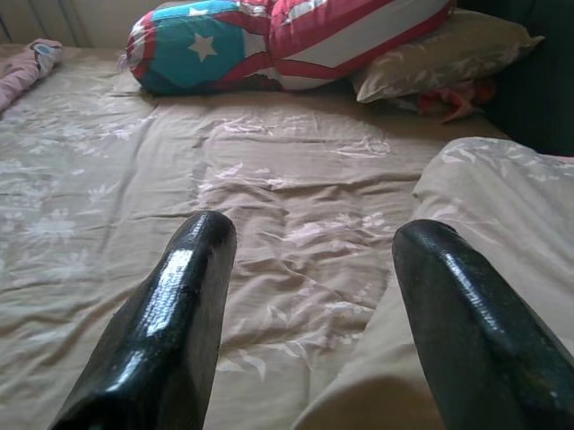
<question>Assess if the spot at pixel (478, 61) is at a larger distance from the camera than the spot at pixel (423, 312). True or false?</question>
<answer>True</answer>
<question>The spot at pixel (65, 271) — depth? Use a full sentence.</question>
<answer>The spot at pixel (65, 271) is at a depth of 50.8 cm.</answer>
<question>Could you work out the distance between the spot at pixel (374, 343) and the spot at pixel (65, 271)? Use a full sentence.</question>
<answer>The distance separating the spot at pixel (374, 343) and the spot at pixel (65, 271) is roughly 43.0 cm.</answer>
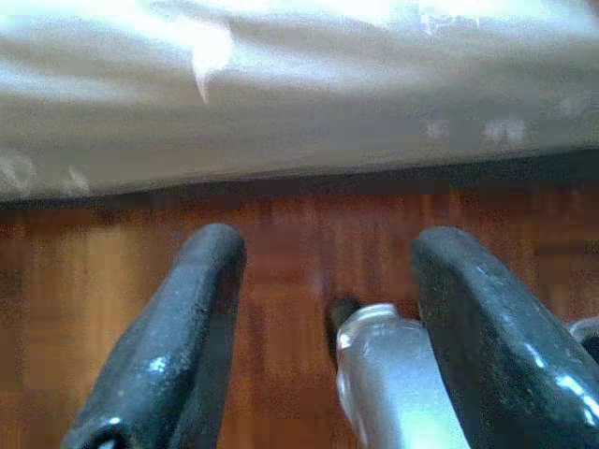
<question>Assess if the spot at pixel (295, 291) is at a larger distance from the camera than the spot at pixel (348, 34). True or false?</question>
<answer>True</answer>
<question>The spot at pixel (481, 141) — depth? Use a full sentence.</question>
<answer>The spot at pixel (481, 141) is at a depth of 34.0 cm.</answer>
<question>Could you work out the distance between the spot at pixel (89, 44) and the spot at pixel (495, 125)? Use a full sentence.</question>
<answer>The distance separating the spot at pixel (89, 44) and the spot at pixel (495, 125) is roughly 30.2 cm.</answer>
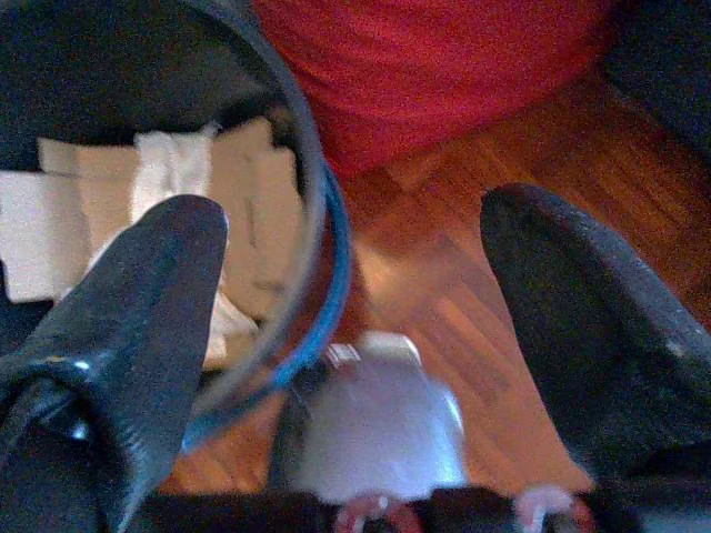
<question>Assess if the spot at pixel (501, 159) is at a larger distance from the camera than the spot at pixel (554, 62). True or false?</question>
<answer>True</answer>
<question>The spot at pixel (354, 77) — depth? Use a full sentence.</question>
<answer>The spot at pixel (354, 77) is at a depth of 34.0 cm.</answer>
<question>Could you work out the distance between the spot at pixel (354, 77) and the spot at pixel (190, 474)? Use a full sentence.</question>
<answer>The distance separating the spot at pixel (354, 77) and the spot at pixel (190, 474) is roughly 42.4 cm.</answer>
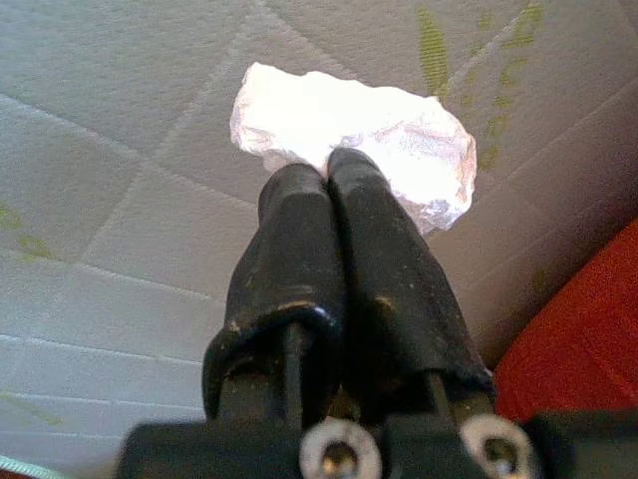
<question>Assess if the spot at pixel (515, 56) is at a larger distance from the camera than the spot at pixel (558, 301). True or false?</question>
<answer>False</answer>
<question>The spot at pixel (132, 197) — depth? Use a full sentence.</question>
<answer>The spot at pixel (132, 197) is at a depth of 21.3 cm.</answer>
<question>Could you work out the distance between the spot at pixel (198, 320) and the spot at pixel (515, 56)? Use a full sentence.</question>
<answer>The distance separating the spot at pixel (198, 320) and the spot at pixel (515, 56) is roughly 26.6 cm.</answer>
